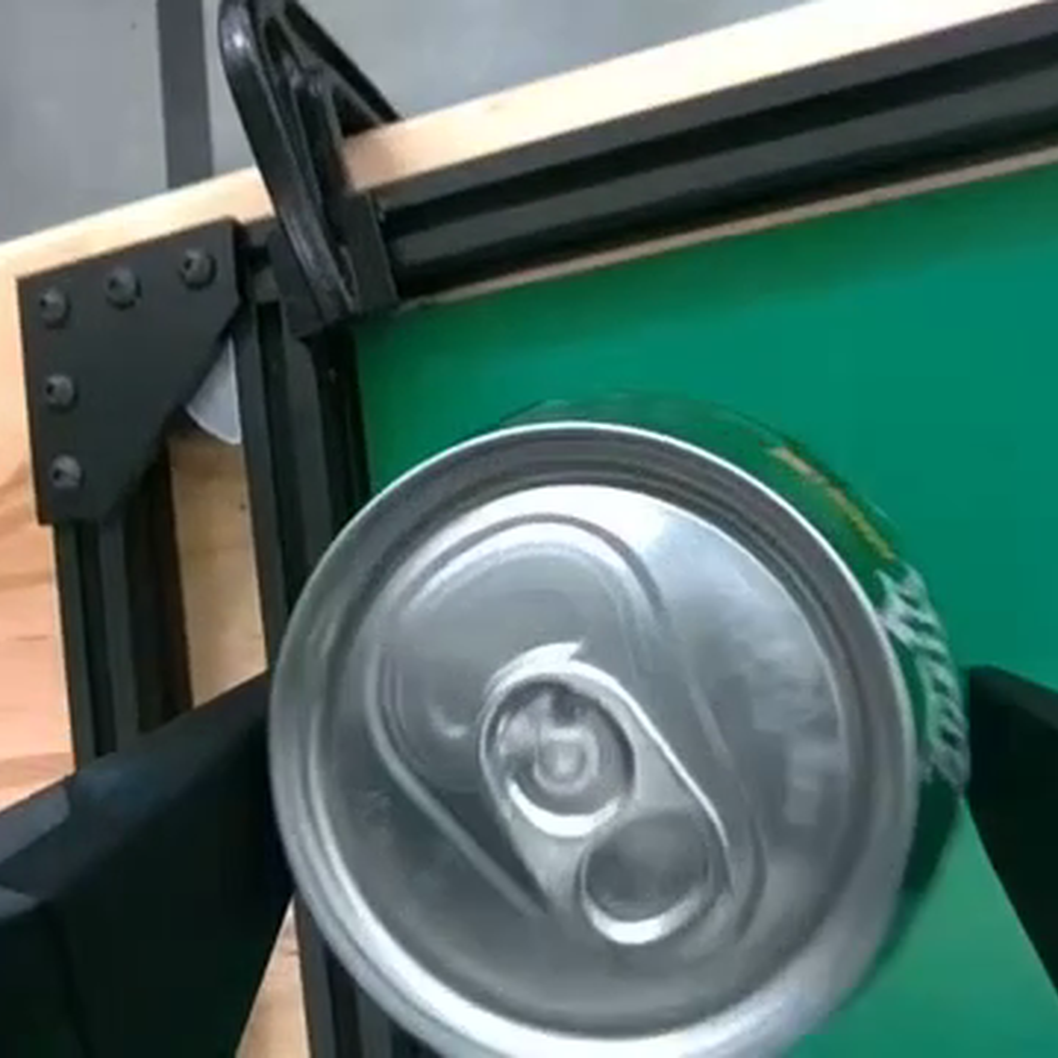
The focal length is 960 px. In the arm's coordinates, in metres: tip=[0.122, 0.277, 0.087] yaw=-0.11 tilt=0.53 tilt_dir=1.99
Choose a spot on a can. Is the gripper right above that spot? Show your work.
Can: at (621, 759)
Spot straight below the gripper: (643, 703)
Error right in the image ≈ 0.005 m (measured in the arm's xy plane; from this camera angle, the point appears left of the landing spot)
Error up in the image ≈ -0.002 m
Image right, in the arm's axes = (cos(yaw), sin(yaw)) = (cos(-0.11), sin(-0.11)) = (0.994, -0.110)
Image up, in the arm's axes = (-sin(yaw), cos(yaw)) = (0.110, 0.994)
Move = error right × image right + error up × image up = 0.005 × (0.994, -0.110) + (-0.002) × (0.110, 0.994) = (0.005, -0.003) m
Goal = tip + move = (0.122, 0.277) + (0.005, -0.003) = (0.127, 0.274) m
Distance to move = √(0.005² + (-0.003)²) = 0.006 m
Lined up (within 0.02 m)? 0.006 < 0.02, so yes
